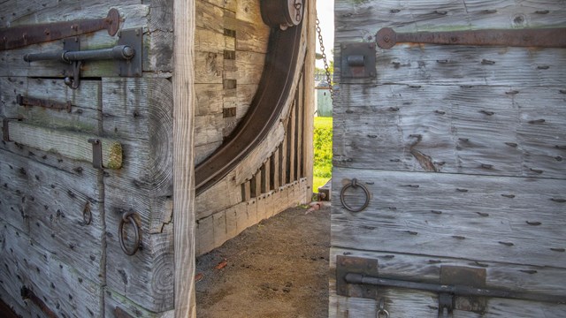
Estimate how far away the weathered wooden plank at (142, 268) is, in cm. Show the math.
Edges: (148, 232), (149, 311)
True size ≈ 34.5 cm
Apparent size = √((149 - 148)² + (311 - 232)²) = 79 px
Focal length ≈ 590 px
Depth = focal length × true size / apparent size = 590 × 34.5 / 79 = 257.7 cm
